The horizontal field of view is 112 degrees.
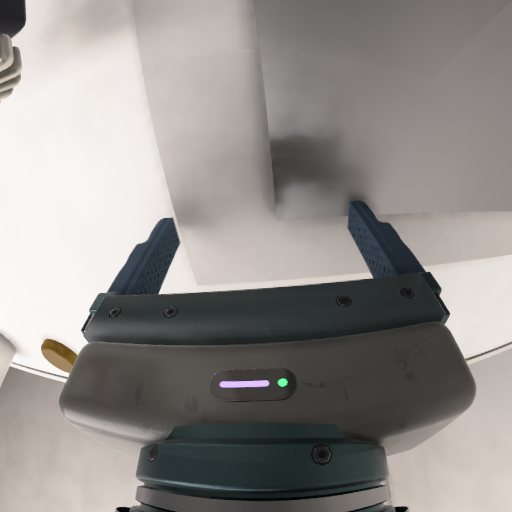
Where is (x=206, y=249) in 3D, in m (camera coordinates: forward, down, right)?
(0.194, -0.005, -0.037)

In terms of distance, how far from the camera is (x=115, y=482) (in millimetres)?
1227

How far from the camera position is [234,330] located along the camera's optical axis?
6.7 cm

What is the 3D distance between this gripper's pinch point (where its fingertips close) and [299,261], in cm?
5.4

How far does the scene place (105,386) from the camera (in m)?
0.053

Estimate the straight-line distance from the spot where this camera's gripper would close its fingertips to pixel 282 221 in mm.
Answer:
23

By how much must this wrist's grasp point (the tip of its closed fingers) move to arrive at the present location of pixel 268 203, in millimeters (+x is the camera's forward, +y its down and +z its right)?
(9, -13, 5)

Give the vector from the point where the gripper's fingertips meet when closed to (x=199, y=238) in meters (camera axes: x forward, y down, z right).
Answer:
(0.026, 0.009, -0.045)

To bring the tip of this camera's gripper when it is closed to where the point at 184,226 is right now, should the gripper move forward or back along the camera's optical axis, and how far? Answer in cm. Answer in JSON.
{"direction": "forward", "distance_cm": 2.0}

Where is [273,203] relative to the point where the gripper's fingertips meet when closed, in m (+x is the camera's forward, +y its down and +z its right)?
(0.009, -0.013, 0.008)

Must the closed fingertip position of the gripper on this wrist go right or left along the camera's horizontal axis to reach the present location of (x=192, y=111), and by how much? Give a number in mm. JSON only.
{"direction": "left", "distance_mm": 41}

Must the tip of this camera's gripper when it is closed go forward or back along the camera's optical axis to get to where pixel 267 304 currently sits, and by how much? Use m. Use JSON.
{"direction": "back", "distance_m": 0.089}

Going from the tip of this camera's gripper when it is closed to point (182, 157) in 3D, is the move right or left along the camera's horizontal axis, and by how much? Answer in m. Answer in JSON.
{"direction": "left", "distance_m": 0.050}

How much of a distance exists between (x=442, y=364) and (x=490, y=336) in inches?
16.97

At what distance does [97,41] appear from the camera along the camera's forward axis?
0.106 metres

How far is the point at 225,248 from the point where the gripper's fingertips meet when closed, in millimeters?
44

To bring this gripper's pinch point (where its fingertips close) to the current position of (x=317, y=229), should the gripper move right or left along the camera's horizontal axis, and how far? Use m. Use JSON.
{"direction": "right", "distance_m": 0.040}

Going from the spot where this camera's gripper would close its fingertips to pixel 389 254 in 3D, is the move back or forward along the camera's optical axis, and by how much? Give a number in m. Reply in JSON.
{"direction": "back", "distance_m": 0.057}

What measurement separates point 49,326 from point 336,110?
0.412 metres

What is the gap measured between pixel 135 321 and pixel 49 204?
0.611ft
